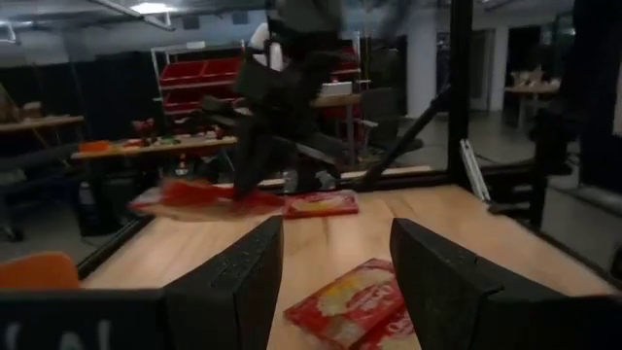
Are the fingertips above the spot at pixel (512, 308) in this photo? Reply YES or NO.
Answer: YES
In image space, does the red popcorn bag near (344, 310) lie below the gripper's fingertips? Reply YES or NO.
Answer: YES
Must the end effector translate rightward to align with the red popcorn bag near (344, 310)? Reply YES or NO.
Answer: YES
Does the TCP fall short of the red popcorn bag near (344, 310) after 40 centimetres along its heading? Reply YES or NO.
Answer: NO
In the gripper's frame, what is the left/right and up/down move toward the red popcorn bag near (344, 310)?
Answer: right 2.5 centimetres, down 20.9 centimetres
